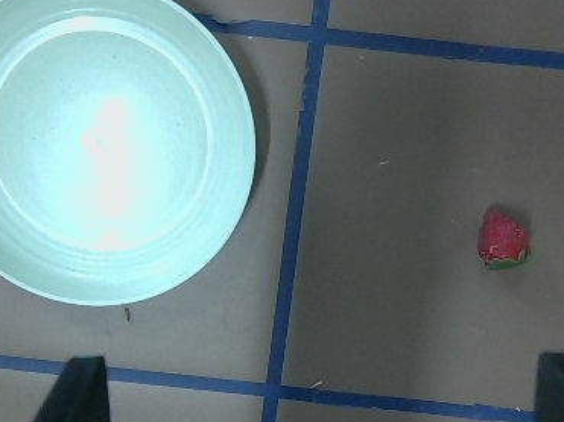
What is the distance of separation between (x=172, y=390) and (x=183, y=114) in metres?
0.190

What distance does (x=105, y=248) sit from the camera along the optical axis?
0.452 meters

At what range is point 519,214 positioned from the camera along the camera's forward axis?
1.492 ft

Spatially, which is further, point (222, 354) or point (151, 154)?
point (222, 354)

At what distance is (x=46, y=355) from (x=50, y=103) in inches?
6.75

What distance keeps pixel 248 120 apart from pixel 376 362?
185 millimetres

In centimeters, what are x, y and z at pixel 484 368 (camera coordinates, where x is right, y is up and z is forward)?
(13.5, -10.5, 48.0)

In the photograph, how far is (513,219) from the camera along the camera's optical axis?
45.5cm

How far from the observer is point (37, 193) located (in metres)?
0.444

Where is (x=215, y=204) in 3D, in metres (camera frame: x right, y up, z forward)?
(-0.041, 0.004, 0.439)

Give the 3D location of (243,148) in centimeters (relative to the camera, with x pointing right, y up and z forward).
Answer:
(-2.3, 3.8, 42.8)

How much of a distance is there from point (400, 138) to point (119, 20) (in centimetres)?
18.5

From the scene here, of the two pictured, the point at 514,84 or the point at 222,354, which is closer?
the point at 514,84

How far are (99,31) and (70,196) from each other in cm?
10.4

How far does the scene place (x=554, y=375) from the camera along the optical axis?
0.136 metres

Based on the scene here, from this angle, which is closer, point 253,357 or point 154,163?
point 154,163

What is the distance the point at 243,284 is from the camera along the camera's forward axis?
0.466 meters

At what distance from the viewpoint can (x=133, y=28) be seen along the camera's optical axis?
1.371 feet

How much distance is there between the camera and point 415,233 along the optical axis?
45.8 cm

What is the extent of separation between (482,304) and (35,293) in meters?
0.286

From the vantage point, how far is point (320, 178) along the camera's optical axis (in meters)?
0.449
